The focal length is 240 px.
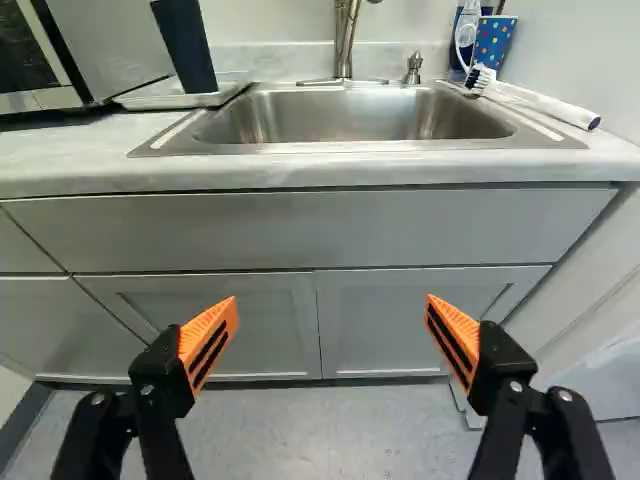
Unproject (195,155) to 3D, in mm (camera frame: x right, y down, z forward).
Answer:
(-177, -124, 316)

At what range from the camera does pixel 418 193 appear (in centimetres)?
32.9

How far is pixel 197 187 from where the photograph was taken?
314 millimetres

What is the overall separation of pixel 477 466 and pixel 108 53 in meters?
0.719

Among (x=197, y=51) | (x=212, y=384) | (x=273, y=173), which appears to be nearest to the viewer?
(x=273, y=173)

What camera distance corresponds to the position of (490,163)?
0.304 metres

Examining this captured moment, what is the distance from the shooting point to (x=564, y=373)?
0.457 meters

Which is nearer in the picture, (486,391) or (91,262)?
(486,391)

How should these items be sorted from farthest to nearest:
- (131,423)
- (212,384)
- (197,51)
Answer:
(212,384) → (197,51) → (131,423)

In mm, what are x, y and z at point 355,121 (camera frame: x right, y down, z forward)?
(76, -369, 691)

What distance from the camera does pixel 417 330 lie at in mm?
625

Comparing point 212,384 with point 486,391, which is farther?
point 212,384

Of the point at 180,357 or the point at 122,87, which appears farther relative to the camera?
the point at 122,87

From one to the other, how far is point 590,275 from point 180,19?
858 mm

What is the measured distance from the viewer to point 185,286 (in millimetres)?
466

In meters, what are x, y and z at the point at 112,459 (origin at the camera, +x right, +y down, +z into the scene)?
(-0.089, 0.087, 0.094)

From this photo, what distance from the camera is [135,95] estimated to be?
1.595ft

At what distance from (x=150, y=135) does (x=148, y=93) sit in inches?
10.10

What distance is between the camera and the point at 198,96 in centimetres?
47.7

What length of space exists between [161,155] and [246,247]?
0.169m

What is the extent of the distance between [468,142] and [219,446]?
107.6 cm

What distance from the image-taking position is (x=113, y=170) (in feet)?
0.992

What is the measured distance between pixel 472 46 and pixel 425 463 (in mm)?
1236
